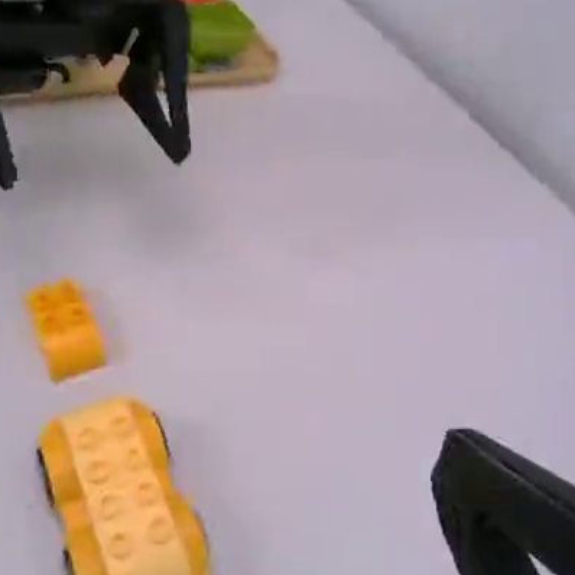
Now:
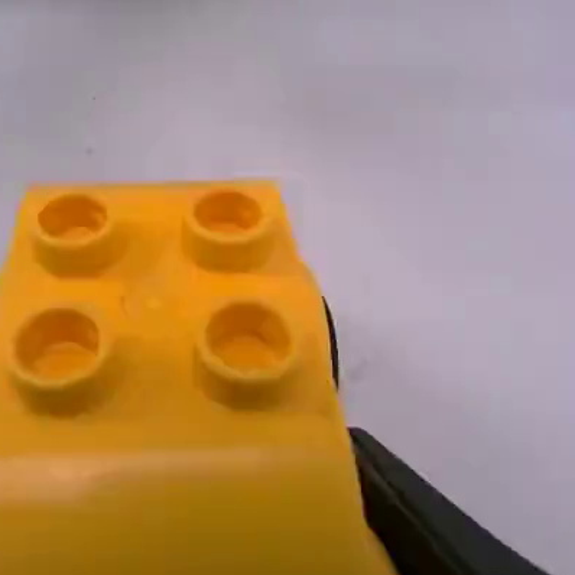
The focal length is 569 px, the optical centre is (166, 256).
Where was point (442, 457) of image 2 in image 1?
[220, 468]
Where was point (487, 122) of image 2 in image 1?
[243, 284]
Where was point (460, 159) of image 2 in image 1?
[229, 312]
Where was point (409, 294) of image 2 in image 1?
[207, 396]
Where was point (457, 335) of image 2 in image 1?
[226, 414]
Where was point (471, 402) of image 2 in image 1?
[231, 443]
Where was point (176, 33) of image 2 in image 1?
[73, 228]
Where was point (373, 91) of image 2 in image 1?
[187, 268]
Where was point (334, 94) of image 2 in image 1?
[167, 272]
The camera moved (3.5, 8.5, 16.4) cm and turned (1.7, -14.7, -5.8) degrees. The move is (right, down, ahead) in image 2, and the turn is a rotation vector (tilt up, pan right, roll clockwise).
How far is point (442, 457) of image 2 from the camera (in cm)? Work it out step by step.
Same point in image 1: (220, 468)
Lens distortion: small
With the camera's turn undone = (220, 468) rotated by (-1.7, 14.7, 5.8) degrees = (351, 512)
Disparity in x = 351 - 442 = -91 px
Pixels from centre = 351 - 166 = 185 px
Depth = (focal length · move right - pixels from centre · move ahead) / disparity = (569 · 3.5 - 185 · 16.4) / (-91) = (1991.5 - 3034) / (-91) = -1042.5 / (-91) = 11.5 cm
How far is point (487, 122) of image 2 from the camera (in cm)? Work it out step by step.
Same point in image 1: (243, 284)
Lens distortion: small
With the camera's turn undone = (243, 284) rotated by (-1.7, 14.7, 5.8) degrees = (396, 320)
Disparity in y = 320 - 122 = 198 px
Pixels from centre = 320 - 256 = 64 px
Depth = (focal length · move down - pixels from centre · move ahead) / disparity = (569 · 8.5 - 64 · 16.4) / 198 = (4836.5 - 1049.6) / 198 = 3786.9 / 198 = 19.1 cm
